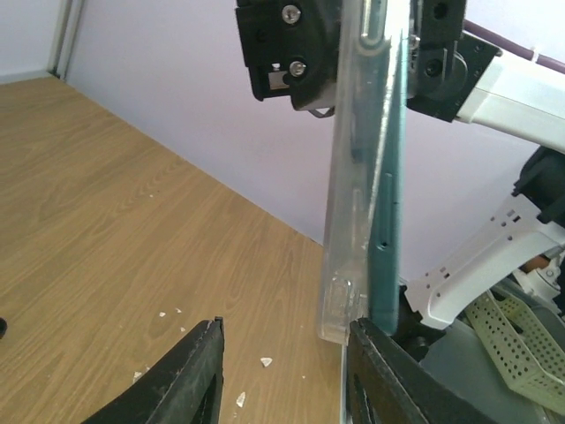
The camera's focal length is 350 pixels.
* **nearer the camera, point (111,55) or point (196,317):** point (196,317)
* **point (558,96) depth value:** 27.5 cm
* **point (226,158) depth from viewpoint:** 75.2 cm
* **measured depth of point (283,127):** 70.3 cm
* **distance from camera to point (214,296):** 49.2 cm
* **measured depth of point (166,228):** 53.7 cm
* **3D distance between point (283,127) and point (558,96):** 48.7 cm
